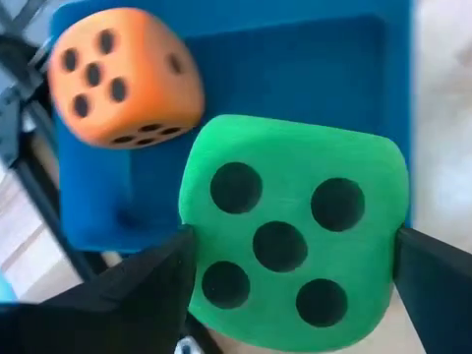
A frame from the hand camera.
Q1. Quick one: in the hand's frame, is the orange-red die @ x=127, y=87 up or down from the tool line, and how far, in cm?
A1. Up: 4.2 centimeters.

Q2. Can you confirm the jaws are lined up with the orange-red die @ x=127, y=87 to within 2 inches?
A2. No.

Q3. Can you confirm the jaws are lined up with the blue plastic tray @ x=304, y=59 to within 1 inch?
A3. No.

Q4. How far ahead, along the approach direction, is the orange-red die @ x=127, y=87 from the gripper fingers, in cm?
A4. About 11.5 centimeters.

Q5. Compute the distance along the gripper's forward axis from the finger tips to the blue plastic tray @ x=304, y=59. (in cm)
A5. About 17.4 centimeters.

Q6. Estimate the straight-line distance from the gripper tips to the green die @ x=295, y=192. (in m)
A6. About 0.019 meters.

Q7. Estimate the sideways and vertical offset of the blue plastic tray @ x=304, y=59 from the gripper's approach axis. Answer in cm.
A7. Right: 1.9 centimeters; up: 5.9 centimeters.

